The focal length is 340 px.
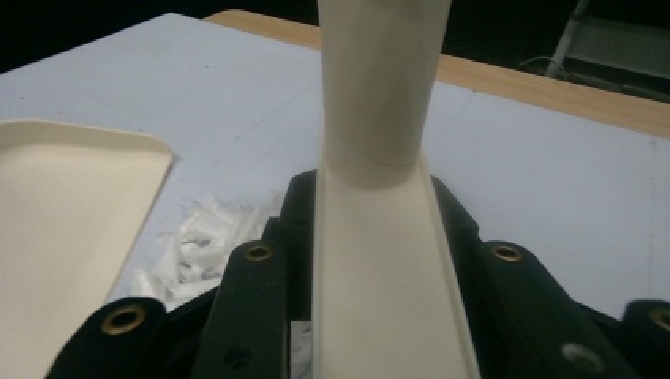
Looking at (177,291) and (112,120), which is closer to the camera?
(177,291)

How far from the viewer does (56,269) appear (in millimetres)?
167

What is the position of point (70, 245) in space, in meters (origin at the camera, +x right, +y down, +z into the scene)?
(-0.137, 0.029, 0.177)

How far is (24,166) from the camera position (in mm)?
225

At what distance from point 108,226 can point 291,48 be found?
246 mm

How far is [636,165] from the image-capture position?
209mm

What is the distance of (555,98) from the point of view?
11.57 inches

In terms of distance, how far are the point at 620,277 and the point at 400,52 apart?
0.160 metres

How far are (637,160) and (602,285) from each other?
10.9 centimetres

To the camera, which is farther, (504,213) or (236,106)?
(236,106)

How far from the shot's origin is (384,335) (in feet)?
0.209

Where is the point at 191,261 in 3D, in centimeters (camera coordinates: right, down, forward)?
(-7.0, 3.5, 16.8)

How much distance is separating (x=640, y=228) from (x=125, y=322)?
0.742ft

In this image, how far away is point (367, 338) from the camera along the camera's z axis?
0.063 m

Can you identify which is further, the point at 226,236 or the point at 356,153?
the point at 226,236

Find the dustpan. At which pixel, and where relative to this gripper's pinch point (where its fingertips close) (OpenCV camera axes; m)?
[63, 213], offset (-0.162, 0.005, 0.081)

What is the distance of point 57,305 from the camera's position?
15.3cm

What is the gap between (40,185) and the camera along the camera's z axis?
0.690 feet
